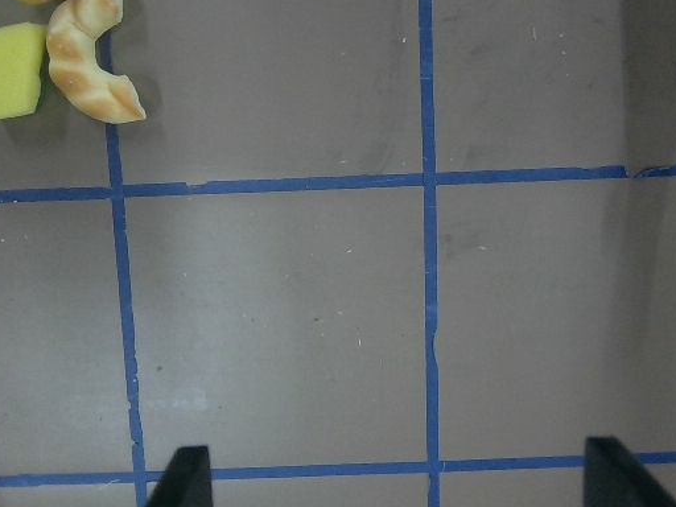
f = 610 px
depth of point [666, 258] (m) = 0.483
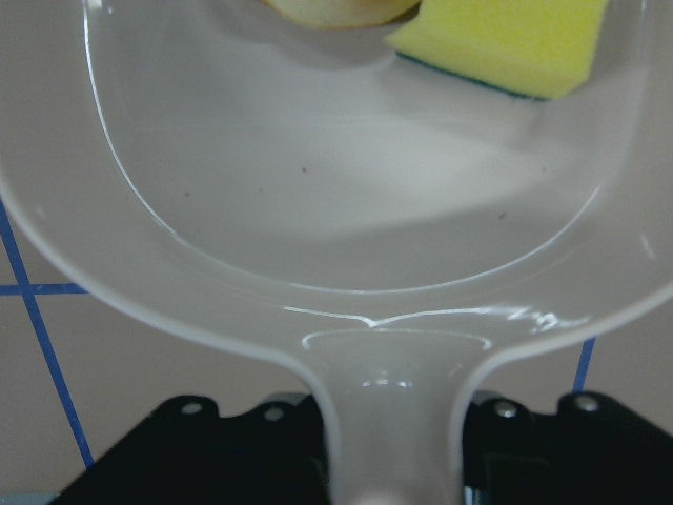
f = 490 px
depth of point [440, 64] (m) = 0.186
